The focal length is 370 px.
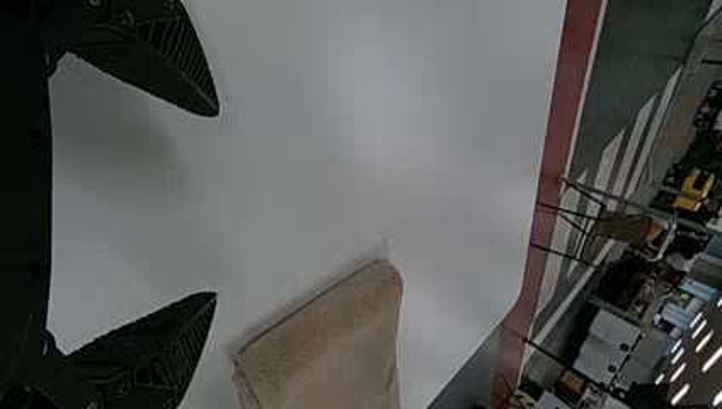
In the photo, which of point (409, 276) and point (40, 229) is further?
point (409, 276)

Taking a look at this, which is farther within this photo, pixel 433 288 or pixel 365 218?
pixel 433 288

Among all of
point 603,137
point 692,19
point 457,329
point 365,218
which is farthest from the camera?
point 692,19

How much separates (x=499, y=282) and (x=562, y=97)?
2549mm

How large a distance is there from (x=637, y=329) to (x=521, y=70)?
345.84 inches

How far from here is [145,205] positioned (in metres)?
0.192

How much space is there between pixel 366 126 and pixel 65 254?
197 mm

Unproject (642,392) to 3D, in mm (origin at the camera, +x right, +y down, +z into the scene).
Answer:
(3323, 2241, 4309)

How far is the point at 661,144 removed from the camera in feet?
19.231

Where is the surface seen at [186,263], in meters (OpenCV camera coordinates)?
(-0.105, 0.036, 0.221)

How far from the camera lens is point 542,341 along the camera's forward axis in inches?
230.78

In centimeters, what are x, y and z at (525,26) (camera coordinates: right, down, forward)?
(16.6, -17.9, 37.1)

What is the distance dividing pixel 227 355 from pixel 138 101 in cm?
19.2

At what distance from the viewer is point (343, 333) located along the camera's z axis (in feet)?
1.050

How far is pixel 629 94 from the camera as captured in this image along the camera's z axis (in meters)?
3.725

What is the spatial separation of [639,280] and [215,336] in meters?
9.223

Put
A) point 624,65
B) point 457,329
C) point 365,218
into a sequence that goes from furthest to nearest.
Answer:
point 624,65 → point 457,329 → point 365,218

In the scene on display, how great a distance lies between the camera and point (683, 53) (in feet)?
15.071

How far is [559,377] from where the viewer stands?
6.994 meters

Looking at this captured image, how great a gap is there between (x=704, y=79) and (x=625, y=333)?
474.7cm

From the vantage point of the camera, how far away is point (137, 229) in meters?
0.194

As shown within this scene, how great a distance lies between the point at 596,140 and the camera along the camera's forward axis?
3.583 m

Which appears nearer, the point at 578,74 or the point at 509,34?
the point at 509,34
